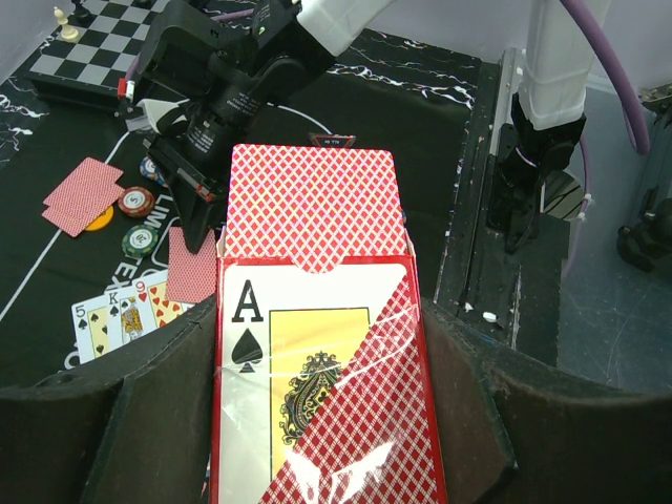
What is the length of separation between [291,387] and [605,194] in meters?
0.681

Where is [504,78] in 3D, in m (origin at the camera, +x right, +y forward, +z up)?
(0.307, 0.709, 0.308)

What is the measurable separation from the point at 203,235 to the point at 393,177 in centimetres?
35.3

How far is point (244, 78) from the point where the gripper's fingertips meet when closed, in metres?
0.293

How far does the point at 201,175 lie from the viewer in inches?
16.46

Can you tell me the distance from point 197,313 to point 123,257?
0.439 metres

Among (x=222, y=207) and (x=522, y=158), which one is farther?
(x=522, y=158)

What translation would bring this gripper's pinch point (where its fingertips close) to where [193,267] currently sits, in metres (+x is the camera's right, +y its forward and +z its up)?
(-0.164, 0.357, 0.003)

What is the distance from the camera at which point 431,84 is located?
68.8 cm

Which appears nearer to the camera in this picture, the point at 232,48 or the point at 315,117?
the point at 232,48

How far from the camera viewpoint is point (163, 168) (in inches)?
17.55

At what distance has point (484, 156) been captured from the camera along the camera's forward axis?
0.626 m

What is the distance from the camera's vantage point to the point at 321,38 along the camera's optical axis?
0.339m

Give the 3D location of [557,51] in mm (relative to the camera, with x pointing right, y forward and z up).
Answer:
(221, 392, 196)

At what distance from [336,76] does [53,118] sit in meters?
0.435

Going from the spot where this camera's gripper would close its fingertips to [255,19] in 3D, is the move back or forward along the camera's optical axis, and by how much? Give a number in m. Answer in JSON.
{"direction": "forward", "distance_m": 0.211}

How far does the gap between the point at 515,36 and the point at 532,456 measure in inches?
33.70

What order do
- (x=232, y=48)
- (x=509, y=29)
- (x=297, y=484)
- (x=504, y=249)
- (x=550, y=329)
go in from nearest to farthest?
(x=297, y=484), (x=232, y=48), (x=550, y=329), (x=504, y=249), (x=509, y=29)

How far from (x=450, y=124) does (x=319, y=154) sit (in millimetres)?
552

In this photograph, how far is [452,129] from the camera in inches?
25.36

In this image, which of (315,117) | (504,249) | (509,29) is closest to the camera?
(504,249)

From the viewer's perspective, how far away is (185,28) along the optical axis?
0.337 meters

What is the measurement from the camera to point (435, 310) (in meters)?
0.130

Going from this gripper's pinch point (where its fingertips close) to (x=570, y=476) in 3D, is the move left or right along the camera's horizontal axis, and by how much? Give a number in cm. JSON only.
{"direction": "right", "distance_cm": 1.9}

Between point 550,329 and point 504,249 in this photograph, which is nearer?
point 550,329

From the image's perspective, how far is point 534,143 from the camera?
49.7 cm

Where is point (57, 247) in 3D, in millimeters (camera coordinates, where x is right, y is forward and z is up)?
(-336, 505, 10)
